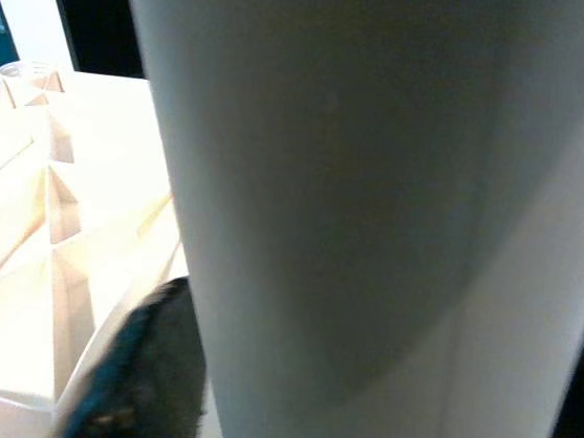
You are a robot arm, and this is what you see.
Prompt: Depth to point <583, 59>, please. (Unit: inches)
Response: 1.9 in or so.

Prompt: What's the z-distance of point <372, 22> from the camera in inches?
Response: It's about 1.6 in away.

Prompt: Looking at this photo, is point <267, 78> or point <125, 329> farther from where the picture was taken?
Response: Point <125, 329> is deeper.

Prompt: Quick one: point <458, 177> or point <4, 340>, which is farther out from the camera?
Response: Point <4, 340> sits farther back.

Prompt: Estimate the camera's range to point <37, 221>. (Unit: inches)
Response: I'd estimate 10.0 in.

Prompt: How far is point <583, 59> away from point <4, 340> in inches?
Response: Looks like 9.2 in.

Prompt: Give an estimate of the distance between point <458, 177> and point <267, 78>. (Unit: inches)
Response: I'd say 1.0 in.

